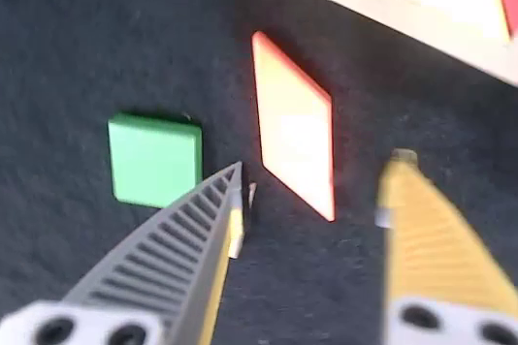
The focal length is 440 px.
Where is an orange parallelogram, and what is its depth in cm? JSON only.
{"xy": [296, 126], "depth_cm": 14.7}
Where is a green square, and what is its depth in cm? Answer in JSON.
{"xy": [156, 159], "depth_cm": 16.7}
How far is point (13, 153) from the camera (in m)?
0.19
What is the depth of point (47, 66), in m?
0.17
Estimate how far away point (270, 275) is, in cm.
18.5
